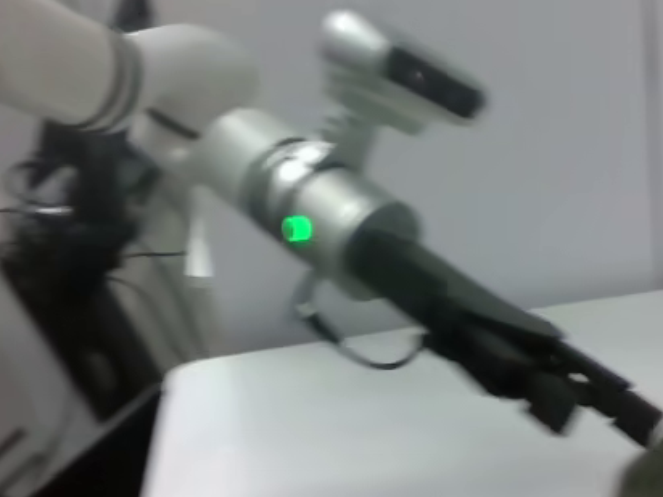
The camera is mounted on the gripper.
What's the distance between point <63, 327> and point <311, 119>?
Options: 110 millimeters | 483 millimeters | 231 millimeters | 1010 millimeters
1010 millimeters
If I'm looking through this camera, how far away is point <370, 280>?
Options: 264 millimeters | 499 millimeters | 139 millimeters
499 millimeters
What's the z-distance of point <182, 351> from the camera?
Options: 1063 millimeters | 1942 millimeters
1942 millimeters
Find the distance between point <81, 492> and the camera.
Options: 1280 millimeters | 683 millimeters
683 millimeters
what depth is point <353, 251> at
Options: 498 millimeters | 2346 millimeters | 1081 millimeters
498 millimeters
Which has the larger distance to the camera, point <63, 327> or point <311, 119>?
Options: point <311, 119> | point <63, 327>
point <63, 327>
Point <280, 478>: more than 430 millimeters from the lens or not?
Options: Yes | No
Yes
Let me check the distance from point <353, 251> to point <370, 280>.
18 millimeters.
